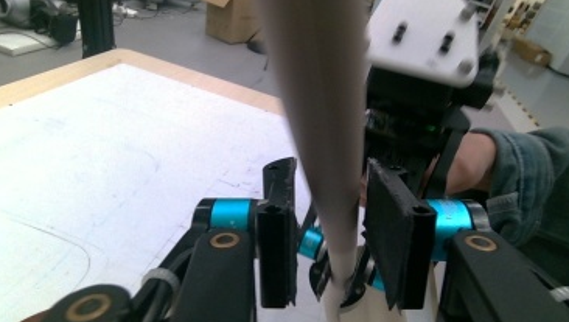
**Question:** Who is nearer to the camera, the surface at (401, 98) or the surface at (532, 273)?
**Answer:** Looks like the surface at (532, 273).

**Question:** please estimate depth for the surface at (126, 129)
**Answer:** 0.417 m, roughly.

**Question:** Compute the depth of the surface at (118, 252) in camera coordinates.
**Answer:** Roughly 0.277 m.

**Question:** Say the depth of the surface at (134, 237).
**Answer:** Roughly 0.292 m from the viewpoint.

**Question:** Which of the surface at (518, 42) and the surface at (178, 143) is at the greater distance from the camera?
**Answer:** The surface at (518, 42) is farther.

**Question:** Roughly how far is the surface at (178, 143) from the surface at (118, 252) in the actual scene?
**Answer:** Just about 0.170 m.

